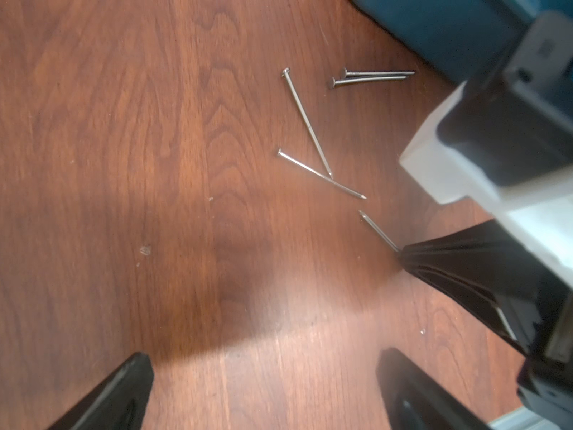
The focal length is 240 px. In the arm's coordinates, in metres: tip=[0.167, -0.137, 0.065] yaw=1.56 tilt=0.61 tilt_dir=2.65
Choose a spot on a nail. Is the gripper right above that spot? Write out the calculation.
Nail: pixel (285, 72)
Going straight down, the gripper lands at: (240, 311)
Offset right in the picture ≈ 0.028 m
Offset up in the picture ≈ 0.144 m
Picture right, in the arm's axes = (cos(yaw), sin(yaw)) = (cos(1.56), sin(1.56)) = (0.011, 1.000)
Picture up, in the arm's axes = (-sin(yaw), cos(yaw)) = (-1.000, 0.011)
Move = offset right × picture right + offset up × picture up = 0.028 × (0.011, 1.000) + 0.144 × (-1.000, 0.011) = (-0.144, 0.030) m
New position = tip + move = (0.167, -0.137) + (-0.144, 0.030) = (0.023, -0.107) m
Length of the move = √((-0.144)² + 0.030²) = 0.147 m
Lined up (within 0.02 m)? 0.147 ≥ 0.02, so no
